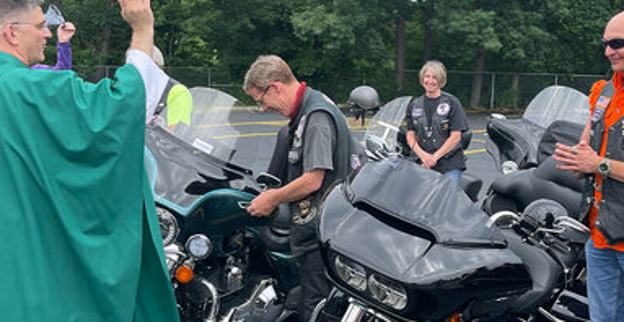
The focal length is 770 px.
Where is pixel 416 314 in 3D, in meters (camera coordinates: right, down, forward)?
(0.36, 0.52, 2.65)

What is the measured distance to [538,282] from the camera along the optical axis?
3155 millimetres

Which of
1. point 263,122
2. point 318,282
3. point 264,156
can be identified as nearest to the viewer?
point 318,282

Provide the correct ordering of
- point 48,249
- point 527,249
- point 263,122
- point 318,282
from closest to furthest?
point 48,249
point 527,249
point 318,282
point 263,122

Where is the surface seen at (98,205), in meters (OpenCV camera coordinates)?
(-0.69, 0.14, 2.55)

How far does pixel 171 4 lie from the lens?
2826cm

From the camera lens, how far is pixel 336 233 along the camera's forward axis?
288 centimetres

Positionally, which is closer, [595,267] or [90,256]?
[90,256]

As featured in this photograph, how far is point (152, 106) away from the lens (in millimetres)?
2676

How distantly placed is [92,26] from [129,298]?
32.5m

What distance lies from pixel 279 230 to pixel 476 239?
179cm

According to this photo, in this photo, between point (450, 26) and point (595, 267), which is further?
point (450, 26)

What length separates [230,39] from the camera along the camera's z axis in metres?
29.5

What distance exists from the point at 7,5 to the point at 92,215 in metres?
0.79

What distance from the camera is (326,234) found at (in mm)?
2909

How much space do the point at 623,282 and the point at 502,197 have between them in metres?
2.28

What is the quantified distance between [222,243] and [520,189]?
2.33 meters

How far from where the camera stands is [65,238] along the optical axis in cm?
251

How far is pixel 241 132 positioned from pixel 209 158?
53 centimetres

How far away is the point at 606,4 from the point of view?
1214 inches

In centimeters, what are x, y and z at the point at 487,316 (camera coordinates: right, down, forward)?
(65, 57, 286)

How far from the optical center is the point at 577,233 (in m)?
3.50

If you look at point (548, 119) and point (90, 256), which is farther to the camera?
point (548, 119)
